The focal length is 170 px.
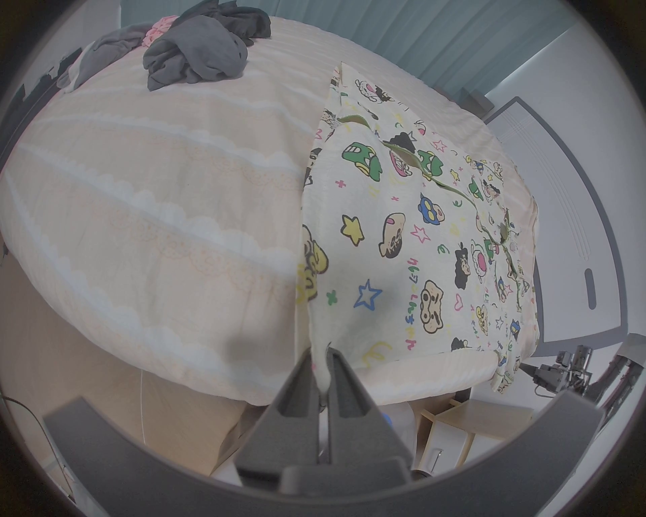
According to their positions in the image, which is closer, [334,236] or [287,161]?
[334,236]

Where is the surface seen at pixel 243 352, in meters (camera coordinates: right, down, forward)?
(-0.049, 0.059, 0.096)

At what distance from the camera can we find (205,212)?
0.105m

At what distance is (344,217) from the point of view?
115mm

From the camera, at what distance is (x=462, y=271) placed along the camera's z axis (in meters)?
0.179

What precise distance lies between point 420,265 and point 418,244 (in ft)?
0.071

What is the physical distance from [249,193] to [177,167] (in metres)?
0.067

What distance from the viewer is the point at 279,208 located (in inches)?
4.93

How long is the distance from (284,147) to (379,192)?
97 mm

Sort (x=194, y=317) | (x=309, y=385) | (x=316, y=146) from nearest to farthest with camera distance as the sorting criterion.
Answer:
1. (x=309, y=385)
2. (x=194, y=317)
3. (x=316, y=146)

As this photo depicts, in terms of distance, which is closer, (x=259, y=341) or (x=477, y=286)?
(x=259, y=341)

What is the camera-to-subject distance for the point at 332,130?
160 millimetres

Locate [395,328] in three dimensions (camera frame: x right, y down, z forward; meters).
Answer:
(0.056, 0.053, 0.121)

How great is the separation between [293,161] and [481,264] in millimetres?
290

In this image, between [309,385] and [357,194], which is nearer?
[309,385]

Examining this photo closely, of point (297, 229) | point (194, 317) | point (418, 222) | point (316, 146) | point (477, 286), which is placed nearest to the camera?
point (194, 317)

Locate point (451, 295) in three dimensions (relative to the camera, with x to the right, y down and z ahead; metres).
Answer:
(0.139, 0.039, 0.159)

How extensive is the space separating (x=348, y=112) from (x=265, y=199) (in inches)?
6.39

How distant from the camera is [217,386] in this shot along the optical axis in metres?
0.093

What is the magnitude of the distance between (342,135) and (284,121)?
0.066 metres

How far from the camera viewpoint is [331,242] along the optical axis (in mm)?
106

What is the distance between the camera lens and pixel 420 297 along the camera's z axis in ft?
0.458

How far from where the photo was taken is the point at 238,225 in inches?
4.37
